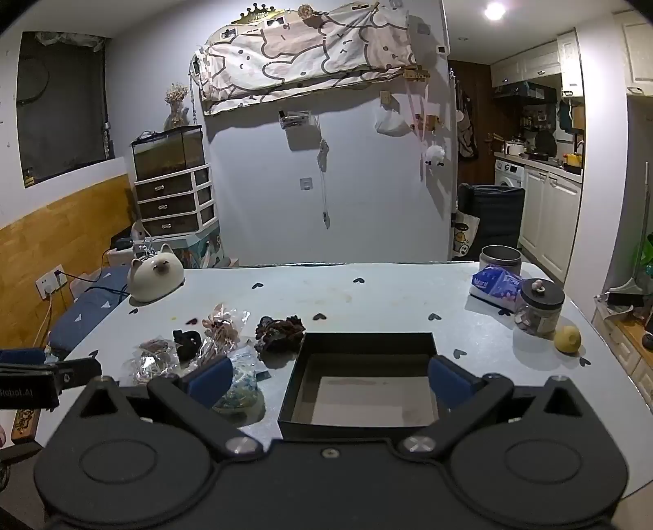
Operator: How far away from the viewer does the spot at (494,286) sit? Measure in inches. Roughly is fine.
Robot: Somewhere near 23 in.
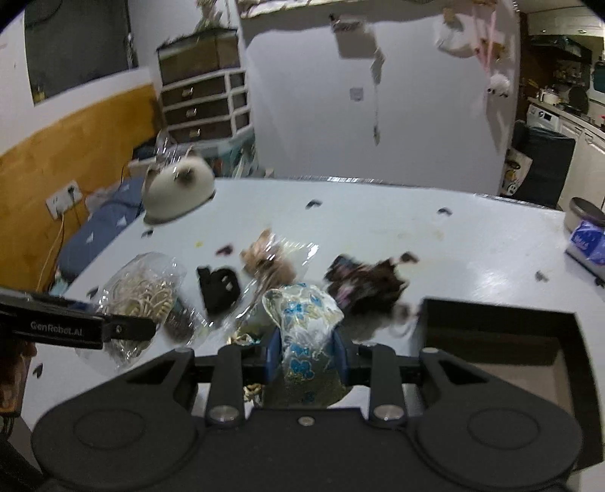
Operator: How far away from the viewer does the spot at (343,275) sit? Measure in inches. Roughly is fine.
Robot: Somewhere near 13 in.
